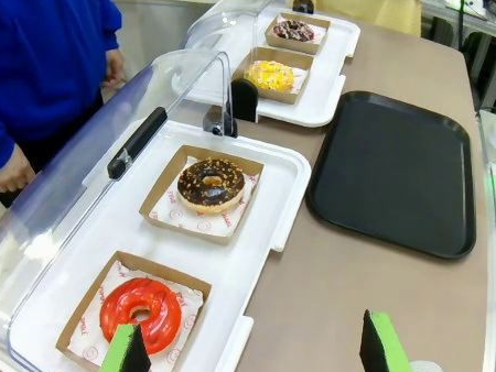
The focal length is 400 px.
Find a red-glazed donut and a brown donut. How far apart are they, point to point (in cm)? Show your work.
Red-glazed donut: at (140, 294), depth: about 43.3 cm
Brown donut: at (212, 184), depth: about 55.0 cm
Difference across the image: about 15.4 cm
Depth difference = 55.0 - 43.3 = 11.7 cm
Straight-line distance = sqrt(difference across the image^2 + depth difference^2) = sqrt(15.4^2 + 11.7^2) = 19.3 cm
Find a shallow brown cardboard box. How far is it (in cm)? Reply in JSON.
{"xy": [312, 47], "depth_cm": 80.5}
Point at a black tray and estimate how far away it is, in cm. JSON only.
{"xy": [392, 171], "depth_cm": 60.6}
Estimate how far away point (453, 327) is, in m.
0.44
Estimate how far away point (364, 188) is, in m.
0.58
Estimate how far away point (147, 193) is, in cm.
57.5
